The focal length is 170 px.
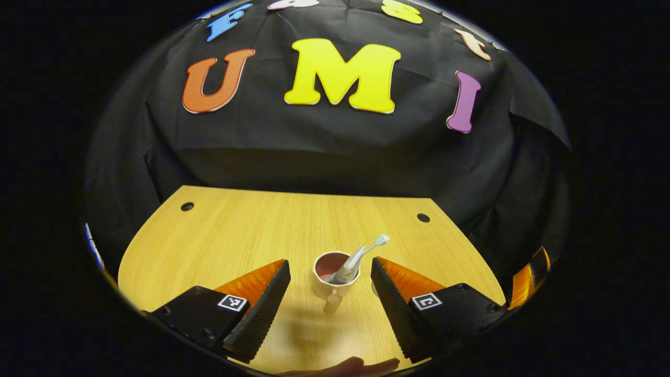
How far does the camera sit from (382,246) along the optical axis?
1.287ft

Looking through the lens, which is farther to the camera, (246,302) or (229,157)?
(229,157)

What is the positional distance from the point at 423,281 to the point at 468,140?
70.6 centimetres

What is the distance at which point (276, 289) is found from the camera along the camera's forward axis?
0.10 m

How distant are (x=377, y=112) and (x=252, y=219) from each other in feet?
1.68

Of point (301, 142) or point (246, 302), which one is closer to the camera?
point (246, 302)

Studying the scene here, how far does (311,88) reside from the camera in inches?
15.48

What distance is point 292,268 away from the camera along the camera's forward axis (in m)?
0.31

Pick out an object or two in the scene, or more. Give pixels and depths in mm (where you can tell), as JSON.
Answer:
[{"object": "toothbrush", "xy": [373, 245]}, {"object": "cup", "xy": [335, 275]}, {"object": "desk", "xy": [241, 230], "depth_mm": 376}]

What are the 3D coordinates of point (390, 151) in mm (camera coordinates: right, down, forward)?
(191, -154, 513)

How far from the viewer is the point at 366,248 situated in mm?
383

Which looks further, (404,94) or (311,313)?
(404,94)

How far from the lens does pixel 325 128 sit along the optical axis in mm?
460

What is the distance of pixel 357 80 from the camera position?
387 mm

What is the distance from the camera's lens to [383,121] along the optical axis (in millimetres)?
457

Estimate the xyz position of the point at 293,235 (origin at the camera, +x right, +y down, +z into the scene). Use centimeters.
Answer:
(-9.7, 12.2, 39.7)

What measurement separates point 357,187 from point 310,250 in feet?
1.04

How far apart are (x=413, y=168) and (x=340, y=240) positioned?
400 mm
